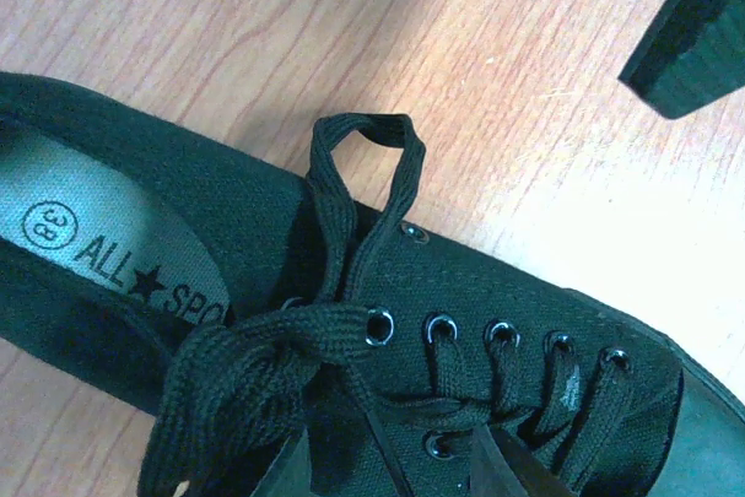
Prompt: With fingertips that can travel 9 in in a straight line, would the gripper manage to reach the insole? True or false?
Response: True

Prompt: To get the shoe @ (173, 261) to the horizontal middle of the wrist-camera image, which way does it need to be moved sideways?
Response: Right

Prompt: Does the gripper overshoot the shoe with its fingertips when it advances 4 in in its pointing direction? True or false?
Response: True

